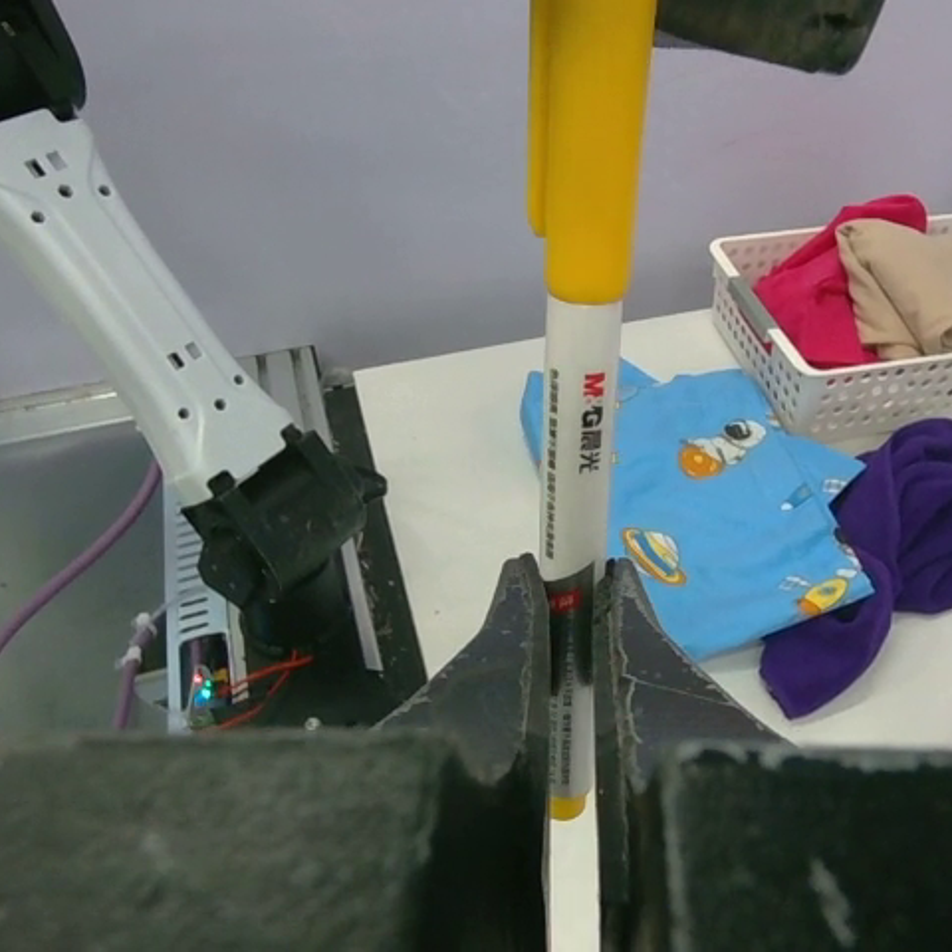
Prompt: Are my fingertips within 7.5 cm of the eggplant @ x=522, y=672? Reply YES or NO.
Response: no eggplant in view

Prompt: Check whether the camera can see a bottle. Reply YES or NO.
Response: NO

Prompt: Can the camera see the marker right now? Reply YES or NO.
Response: YES

